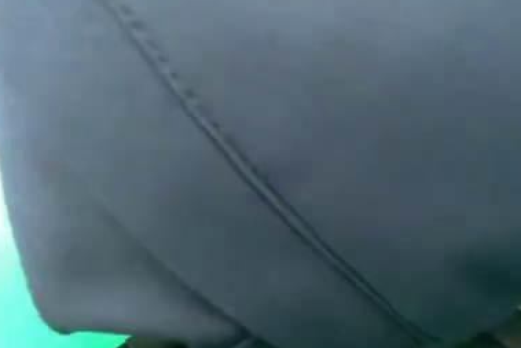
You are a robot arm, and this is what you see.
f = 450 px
How far must the end effector travel sideways and vertically to aim directly at the grey garment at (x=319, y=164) in centimeters? Roughly is fine.
Answer:
left: 1, up: 4
What's the distance to the grey garment from the camera position in centimeters? Roughly is fine. Number only.
Answer:
6
